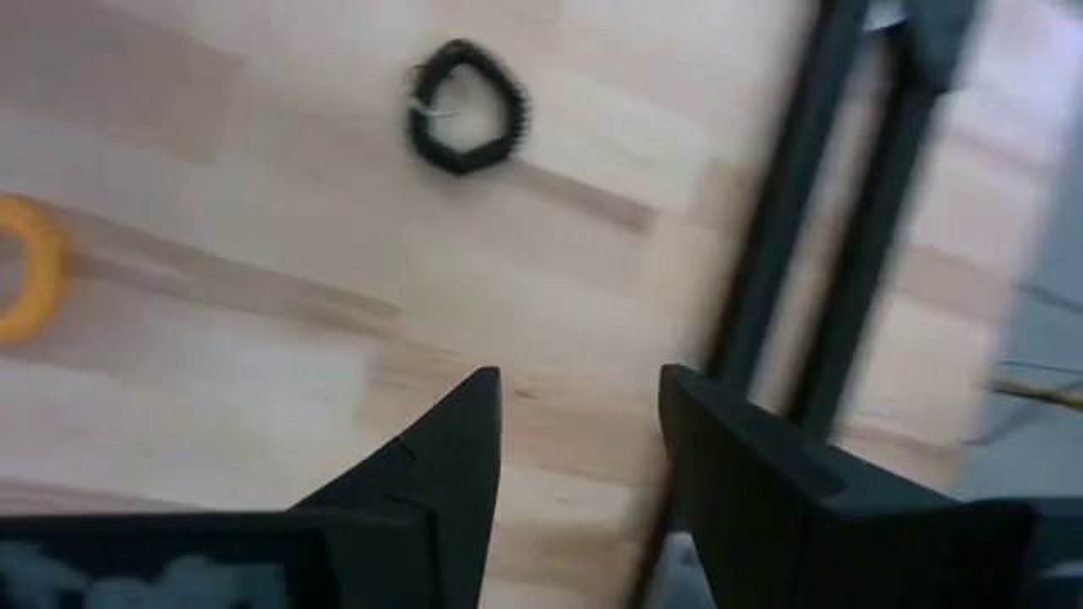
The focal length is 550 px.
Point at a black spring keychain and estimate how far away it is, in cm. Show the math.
Pixel: (461, 53)
Endpoints: (419, 68), (507, 156)
Span in the image = sqrt((507 - 419)**2 + (156 - 68)**2) = 124 px
True span ~ 5.0 cm
Depth = focal length * true span / span in the image = 550 * 5.0 / 124 = 22.2 cm
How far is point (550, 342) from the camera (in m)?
0.253
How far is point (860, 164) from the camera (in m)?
0.277
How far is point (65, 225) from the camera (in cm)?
20.1
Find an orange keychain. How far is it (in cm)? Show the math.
Pixel: (43, 298)
Endpoints: (32, 203), (32, 332)
Span in the image = 332 - 203 = 129 px
True span ~ 4.6 cm
Depth = focal length * true span / span in the image = 550 * 4.6 / 129 = 19.6 cm
